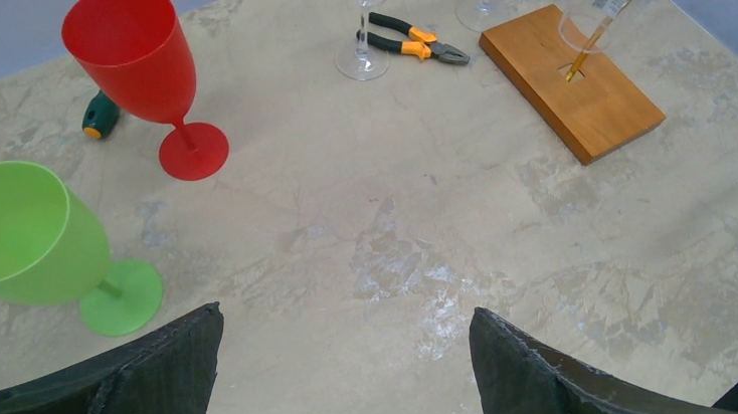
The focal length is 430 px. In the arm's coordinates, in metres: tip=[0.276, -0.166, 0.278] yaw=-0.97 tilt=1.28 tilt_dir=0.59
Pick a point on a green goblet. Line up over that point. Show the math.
Green goblet: pixel (23, 253)
Going straight down, the gripper lands at: (346, 395)
Gap right in the picture ≈ -0.239 m
Gap up in the picture ≈ 0.085 m
Picture right, in the arm's axes = (cos(yaw), sin(yaw)) = (cos(-0.97), sin(-0.97)) = (0.565, -0.825)
Picture up, in the arm's axes = (-sin(yaw), cos(yaw)) = (0.825, 0.565)
Move = gap right × picture right + gap up × picture up = -0.239 × (0.565, -0.825) + 0.085 × (0.825, 0.565) = (-0.065, 0.245) m
New position = tip + move = (0.276, -0.166) + (-0.065, 0.245) = (0.211, 0.079) m
Length of the move = √((-0.065)² + 0.245²) = 0.253 m
Lined up to begin with (within 0.02 m)? 0.253 ≥ 0.02, so no
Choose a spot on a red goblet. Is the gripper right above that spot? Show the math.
Red goblet: pixel (122, 34)
Going straight down, the gripper lands at: (346, 395)
Gap right in the picture ≈ -0.190 m
Gap up in the picture ≈ 0.261 m
Picture right, in the arm's axes = (cos(yaw), sin(yaw)) = (cos(-0.97), sin(-0.97)) = (0.565, -0.825)
Picture up, in the arm's axes = (-sin(yaw), cos(yaw)) = (0.825, 0.565)
Move = gap right × picture right + gap up × picture up = -0.190 × (0.565, -0.825) + 0.261 × (0.825, 0.565) = (0.108, 0.304) m
New position = tip + move = (0.276, -0.166) + (0.108, 0.304) = (0.384, 0.138) m
Length of the move = √(0.108² + 0.304²) = 0.323 m
Lined up (within 0.02 m)? 0.323 ≥ 0.02, so no
